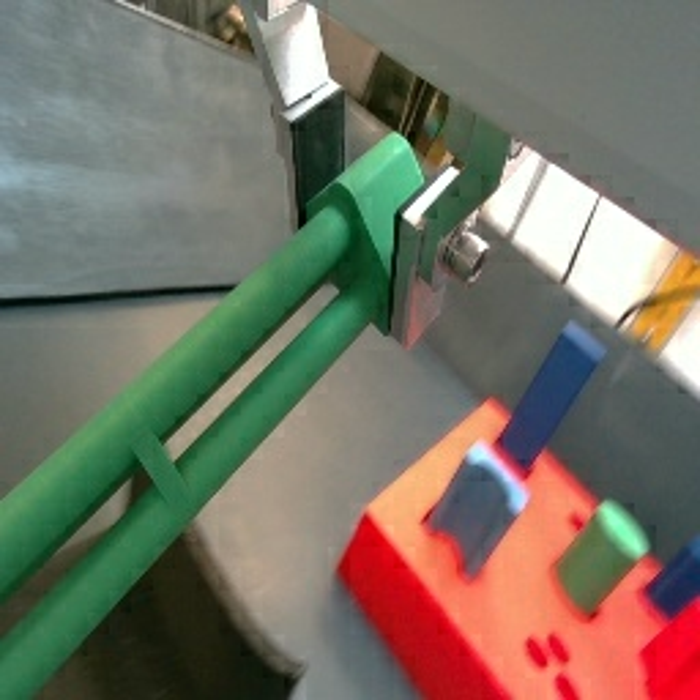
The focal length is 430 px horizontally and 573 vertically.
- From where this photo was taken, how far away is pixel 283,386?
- roughly 115mm
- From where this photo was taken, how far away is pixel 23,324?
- roughly 306mm
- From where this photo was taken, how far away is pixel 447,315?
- roughly 563mm
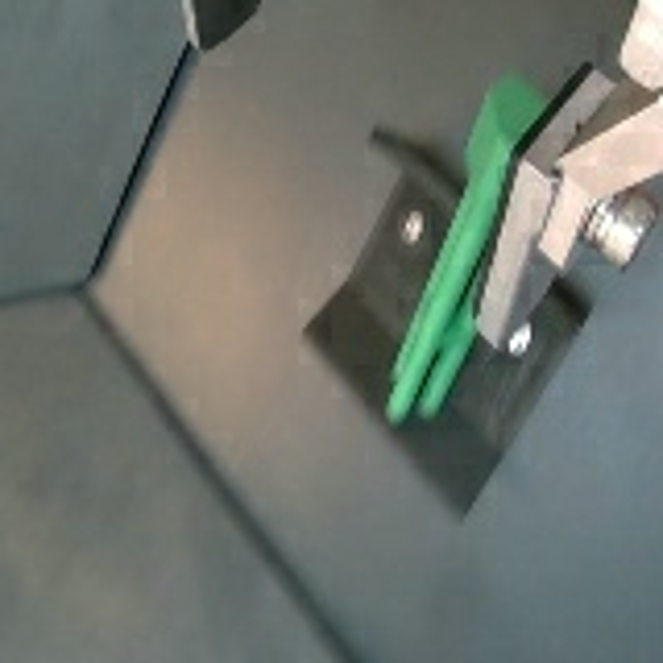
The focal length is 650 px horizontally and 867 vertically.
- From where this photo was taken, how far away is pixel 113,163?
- roughly 461mm
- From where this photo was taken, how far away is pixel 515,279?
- roughly 121mm
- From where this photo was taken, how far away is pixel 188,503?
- roughly 449mm
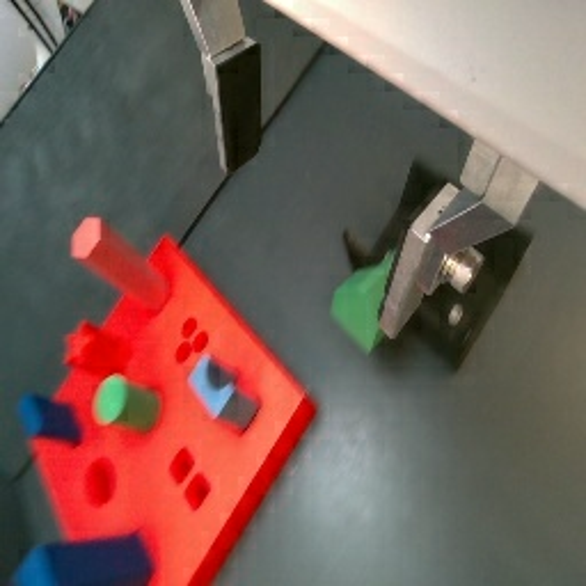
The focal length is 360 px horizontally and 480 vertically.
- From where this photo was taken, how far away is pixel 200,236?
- roughly 470mm
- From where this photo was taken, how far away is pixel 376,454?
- roughly 327mm
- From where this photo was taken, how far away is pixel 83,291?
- roughly 444mm
